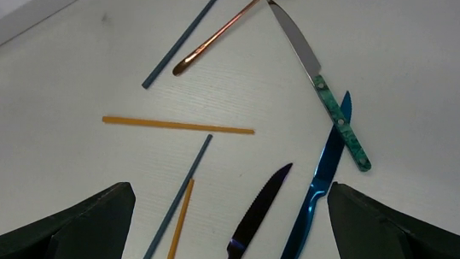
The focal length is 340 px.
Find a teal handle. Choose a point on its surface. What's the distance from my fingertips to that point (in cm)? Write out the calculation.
Where the fingertips would meet: pixel (228, 190), depth ≈ 14.9 cm
Teal handle: pixel (342, 125), depth ≈ 35.5 cm
Forward = object depth − fingertip depth = 35.5 − 14.9 = 20.6 cm
Right of the fingertips ≈ 12.1 cm
Down from the fingertips ≈ -3.9 cm
Distance = √(forward² + right² + down²) = √(20.6² + 12.1² + (-3.9)²) = 24.2 cm
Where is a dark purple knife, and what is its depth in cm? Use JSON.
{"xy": [245, 232], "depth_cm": 36.2}
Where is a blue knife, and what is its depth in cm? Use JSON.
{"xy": [330, 155], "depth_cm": 36.0}
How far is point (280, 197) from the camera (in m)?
0.363
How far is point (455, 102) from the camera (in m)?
0.347
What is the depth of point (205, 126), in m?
0.390
